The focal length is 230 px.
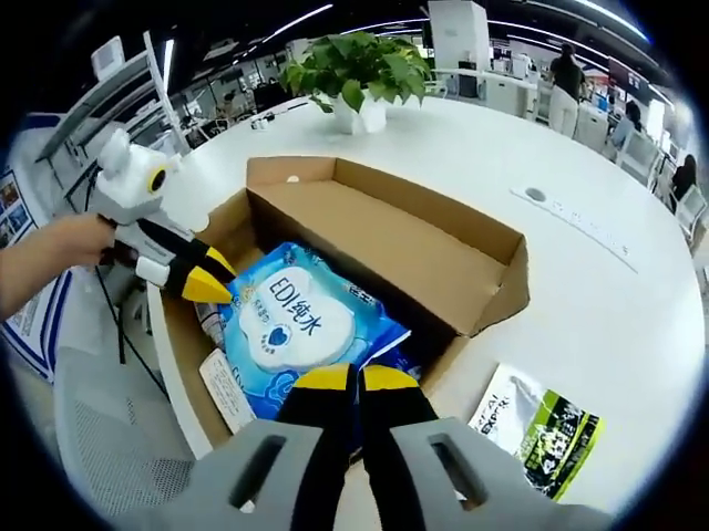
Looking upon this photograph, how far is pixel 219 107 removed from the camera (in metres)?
3.811

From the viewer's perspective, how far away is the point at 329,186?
32.9 cm

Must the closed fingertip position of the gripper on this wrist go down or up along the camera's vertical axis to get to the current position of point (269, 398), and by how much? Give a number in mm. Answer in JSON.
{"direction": "down", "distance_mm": 31}

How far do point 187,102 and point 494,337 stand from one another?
706.0 centimetres

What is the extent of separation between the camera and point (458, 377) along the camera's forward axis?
0.562 feet

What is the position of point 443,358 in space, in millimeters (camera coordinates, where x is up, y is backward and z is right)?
(-50, -107, 45)

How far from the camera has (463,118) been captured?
0.571 meters

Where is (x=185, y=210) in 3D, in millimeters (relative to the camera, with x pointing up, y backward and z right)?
(135, -491, -453)

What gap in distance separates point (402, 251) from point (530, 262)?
0.179m

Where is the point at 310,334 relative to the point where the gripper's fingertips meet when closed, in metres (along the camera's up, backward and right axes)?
(0.008, -0.015, -0.040)

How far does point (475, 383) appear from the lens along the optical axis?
0.164 m

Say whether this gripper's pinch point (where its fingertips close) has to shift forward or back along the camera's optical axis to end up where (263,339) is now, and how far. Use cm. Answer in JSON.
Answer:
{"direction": "forward", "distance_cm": 2.5}

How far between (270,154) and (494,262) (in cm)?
61.9

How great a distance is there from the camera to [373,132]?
21.80 inches

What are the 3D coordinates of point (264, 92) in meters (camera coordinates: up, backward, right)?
(1.980, -2.044, -1.070)

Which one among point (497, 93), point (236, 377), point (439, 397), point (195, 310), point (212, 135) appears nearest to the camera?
point (236, 377)

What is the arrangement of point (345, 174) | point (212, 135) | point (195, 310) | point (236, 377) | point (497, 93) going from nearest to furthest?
point (236, 377)
point (195, 310)
point (345, 174)
point (497, 93)
point (212, 135)

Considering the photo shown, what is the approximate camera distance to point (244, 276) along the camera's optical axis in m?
0.213

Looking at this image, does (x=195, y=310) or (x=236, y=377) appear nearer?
(x=236, y=377)

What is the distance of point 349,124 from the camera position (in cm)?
54.2

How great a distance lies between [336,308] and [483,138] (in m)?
0.565

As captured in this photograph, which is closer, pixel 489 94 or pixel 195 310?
pixel 195 310

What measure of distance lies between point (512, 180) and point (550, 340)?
295 mm

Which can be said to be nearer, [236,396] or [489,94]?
[236,396]

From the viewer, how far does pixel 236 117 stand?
4.082 meters

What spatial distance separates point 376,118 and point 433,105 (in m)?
0.359

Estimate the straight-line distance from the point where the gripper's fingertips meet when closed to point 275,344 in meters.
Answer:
0.069
